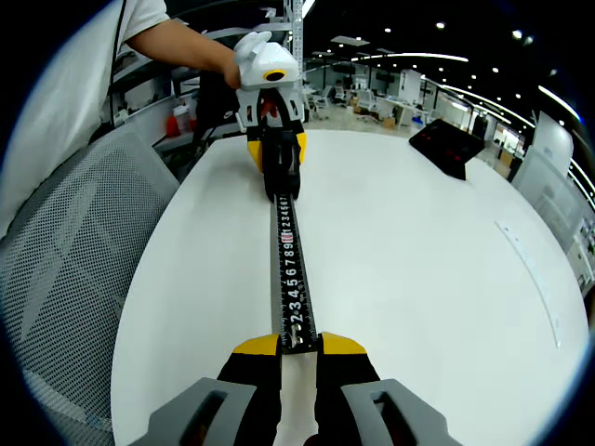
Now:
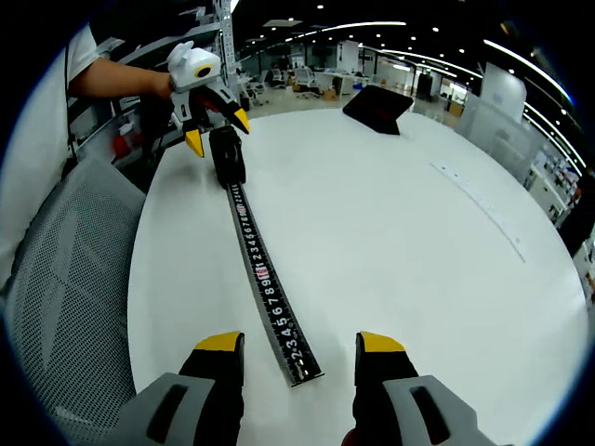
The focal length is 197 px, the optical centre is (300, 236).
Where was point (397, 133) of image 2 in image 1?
[463, 178]
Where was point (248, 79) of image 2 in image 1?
[311, 91]
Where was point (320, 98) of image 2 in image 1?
[378, 125]
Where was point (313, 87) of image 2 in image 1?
[374, 112]
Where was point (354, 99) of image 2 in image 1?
[421, 132]
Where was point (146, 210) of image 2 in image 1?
[176, 199]
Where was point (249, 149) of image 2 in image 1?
[306, 160]
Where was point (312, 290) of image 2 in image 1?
hidden
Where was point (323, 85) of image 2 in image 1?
[383, 111]
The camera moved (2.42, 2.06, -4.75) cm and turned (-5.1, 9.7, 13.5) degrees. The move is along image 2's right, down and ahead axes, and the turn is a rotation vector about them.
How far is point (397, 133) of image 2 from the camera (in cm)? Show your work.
Same point in image 1: (463, 178)
Lens distortion: too large to triangulate
Estimated depth: about 44.1 cm
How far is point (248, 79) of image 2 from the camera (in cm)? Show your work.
Same point in image 1: (311, 91)
Lens distortion: too large to triangulate
Estimated depth: about 371.8 cm
